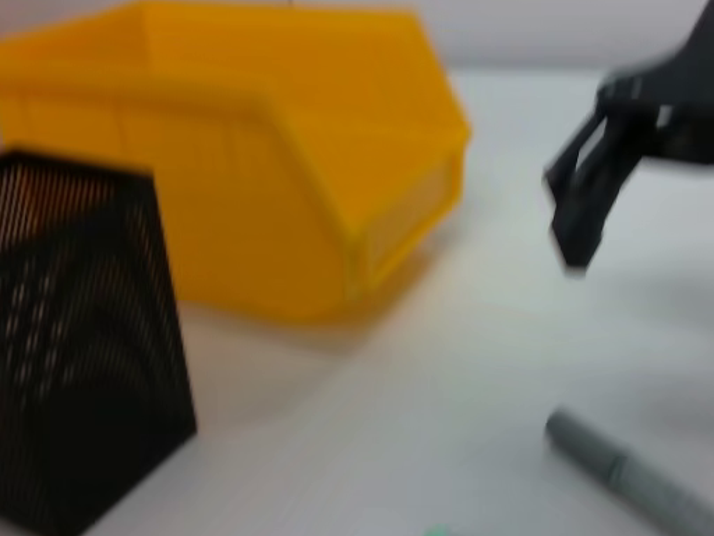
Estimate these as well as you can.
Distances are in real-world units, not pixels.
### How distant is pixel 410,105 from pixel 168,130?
They're about 0.141 metres apart.

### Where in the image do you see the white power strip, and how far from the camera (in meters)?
This photo doesn't show any white power strip.

